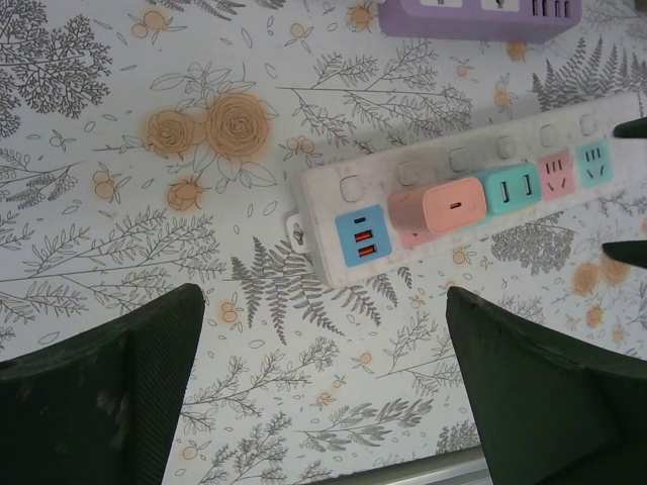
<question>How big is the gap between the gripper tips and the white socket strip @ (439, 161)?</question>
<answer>Approx. 165 millimeters</answer>
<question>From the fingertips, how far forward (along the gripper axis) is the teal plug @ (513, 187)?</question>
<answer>Approx. 97 millimeters</answer>
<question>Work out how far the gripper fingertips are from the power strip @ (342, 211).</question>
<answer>Approx. 110 millimeters</answer>
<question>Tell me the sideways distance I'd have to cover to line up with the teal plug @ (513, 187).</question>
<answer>113 millimeters to the right</answer>
